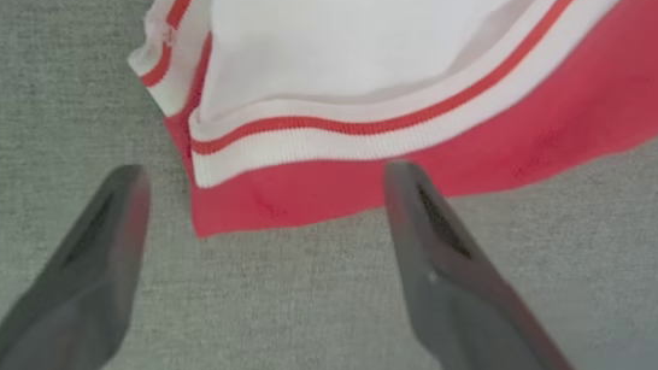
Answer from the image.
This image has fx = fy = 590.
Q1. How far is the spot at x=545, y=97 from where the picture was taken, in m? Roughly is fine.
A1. Approximately 0.20 m.

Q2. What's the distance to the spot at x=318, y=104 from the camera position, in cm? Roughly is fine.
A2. Approximately 17 cm.

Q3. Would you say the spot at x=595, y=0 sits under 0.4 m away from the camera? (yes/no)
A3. Yes.

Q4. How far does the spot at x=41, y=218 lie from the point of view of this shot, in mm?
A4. Approximately 162 mm.

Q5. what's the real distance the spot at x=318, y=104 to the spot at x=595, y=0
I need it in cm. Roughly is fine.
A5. Approximately 9 cm.

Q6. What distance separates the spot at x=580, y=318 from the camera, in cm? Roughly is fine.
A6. Approximately 24 cm.

